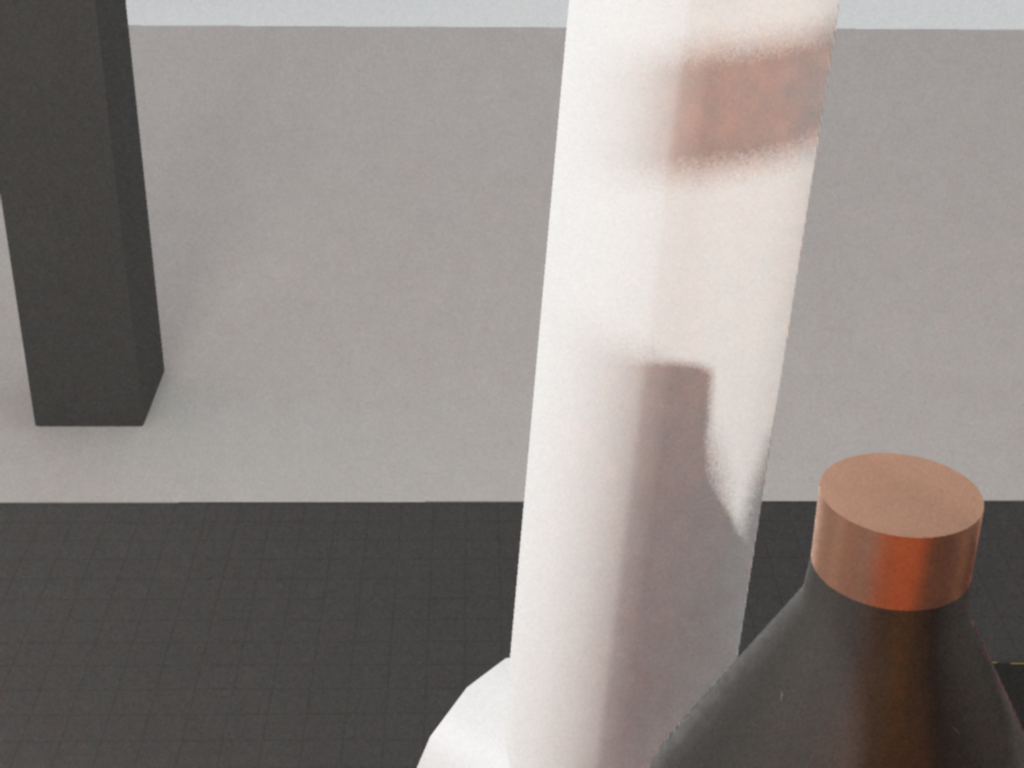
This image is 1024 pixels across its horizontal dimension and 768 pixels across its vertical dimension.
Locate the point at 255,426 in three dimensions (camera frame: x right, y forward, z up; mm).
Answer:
(-415, 2524, -69)

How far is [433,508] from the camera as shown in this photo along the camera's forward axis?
0.864 meters

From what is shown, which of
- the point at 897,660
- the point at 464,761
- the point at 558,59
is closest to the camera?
the point at 897,660

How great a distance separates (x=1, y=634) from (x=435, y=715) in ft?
0.726

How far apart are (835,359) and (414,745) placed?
7.108ft

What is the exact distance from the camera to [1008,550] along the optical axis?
833 mm

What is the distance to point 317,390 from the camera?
2.635m

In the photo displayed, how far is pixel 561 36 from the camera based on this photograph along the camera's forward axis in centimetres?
462.4

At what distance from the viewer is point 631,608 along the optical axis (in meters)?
0.434

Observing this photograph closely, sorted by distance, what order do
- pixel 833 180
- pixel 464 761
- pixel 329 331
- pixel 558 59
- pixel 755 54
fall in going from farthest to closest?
pixel 558 59 → pixel 833 180 → pixel 329 331 → pixel 464 761 → pixel 755 54

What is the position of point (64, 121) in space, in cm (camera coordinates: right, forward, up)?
(-65.3, 227.7, 38.3)

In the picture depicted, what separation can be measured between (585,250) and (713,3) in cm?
7.2

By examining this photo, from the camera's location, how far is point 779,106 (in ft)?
1.258

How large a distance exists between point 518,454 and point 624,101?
6.813 ft

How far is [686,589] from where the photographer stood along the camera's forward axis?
433 mm

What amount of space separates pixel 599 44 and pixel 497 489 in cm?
198.9

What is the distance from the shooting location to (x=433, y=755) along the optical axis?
0.495m

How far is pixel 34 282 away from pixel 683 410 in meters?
2.138

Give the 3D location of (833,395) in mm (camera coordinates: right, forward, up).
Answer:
(544, 2639, -19)

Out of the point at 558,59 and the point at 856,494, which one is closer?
the point at 856,494

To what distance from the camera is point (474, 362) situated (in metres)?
2.734

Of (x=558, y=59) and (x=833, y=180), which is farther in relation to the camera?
(x=558, y=59)
